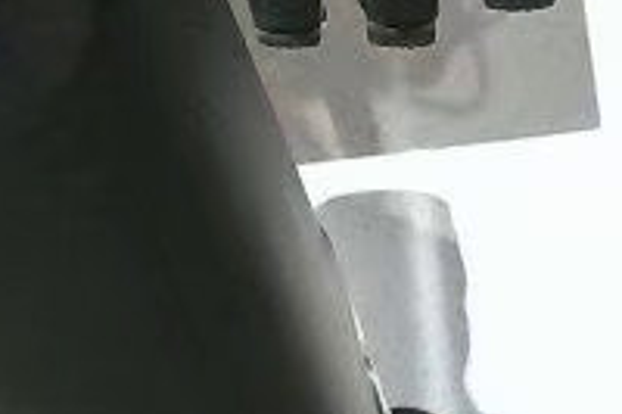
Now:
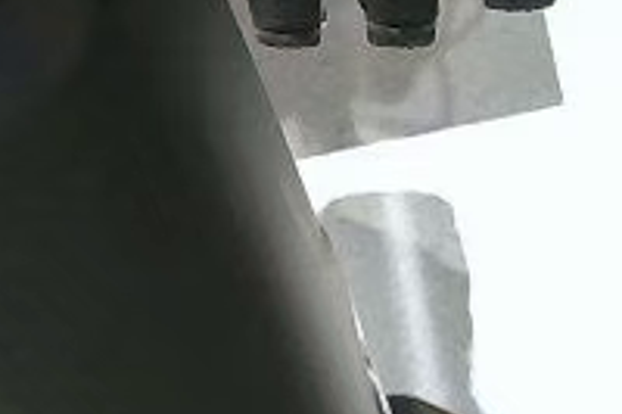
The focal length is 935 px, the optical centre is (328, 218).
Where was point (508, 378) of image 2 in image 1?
[521, 400]
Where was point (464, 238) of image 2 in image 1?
[489, 255]
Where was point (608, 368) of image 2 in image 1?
out of view
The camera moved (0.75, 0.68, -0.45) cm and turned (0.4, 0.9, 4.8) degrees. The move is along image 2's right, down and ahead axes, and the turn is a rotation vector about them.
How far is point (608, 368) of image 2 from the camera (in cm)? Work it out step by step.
Same point in image 1: out of view, so can't triangulate
Depth by eye ≈ 63.2 cm
